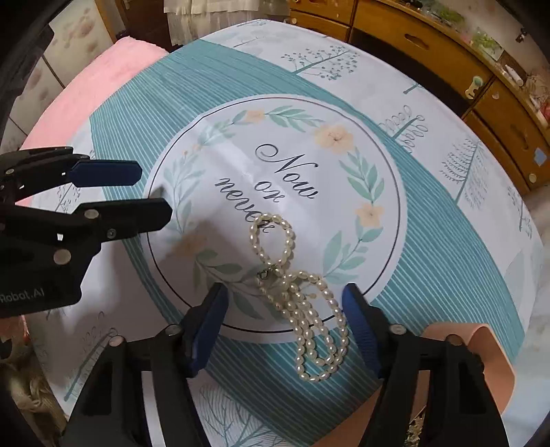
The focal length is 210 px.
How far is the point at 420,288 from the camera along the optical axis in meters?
0.139

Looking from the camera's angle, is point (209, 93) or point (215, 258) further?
point (209, 93)

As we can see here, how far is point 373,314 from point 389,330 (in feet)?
0.049

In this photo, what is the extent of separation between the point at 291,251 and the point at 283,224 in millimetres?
20

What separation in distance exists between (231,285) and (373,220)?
0.116m

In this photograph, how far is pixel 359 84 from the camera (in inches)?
7.80

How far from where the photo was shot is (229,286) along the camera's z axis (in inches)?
5.57

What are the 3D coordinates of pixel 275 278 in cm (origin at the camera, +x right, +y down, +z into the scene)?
(-0.5, 2.9, 14.2)

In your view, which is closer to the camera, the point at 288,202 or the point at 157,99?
the point at 288,202

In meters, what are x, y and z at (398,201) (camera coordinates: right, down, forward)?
(0.096, -0.029, 0.157)

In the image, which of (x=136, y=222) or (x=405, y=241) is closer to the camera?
(x=136, y=222)

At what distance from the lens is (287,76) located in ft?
0.657

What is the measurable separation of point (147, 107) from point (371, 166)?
27.9 centimetres

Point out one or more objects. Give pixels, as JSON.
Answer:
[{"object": "pink tray", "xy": [494, 353]}, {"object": "coiled pearl necklace", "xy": [302, 309]}]

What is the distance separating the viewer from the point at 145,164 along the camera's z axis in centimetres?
17.0

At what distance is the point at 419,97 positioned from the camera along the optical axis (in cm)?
19.9

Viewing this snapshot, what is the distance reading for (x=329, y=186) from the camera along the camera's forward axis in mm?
160

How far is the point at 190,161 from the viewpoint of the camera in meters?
0.169
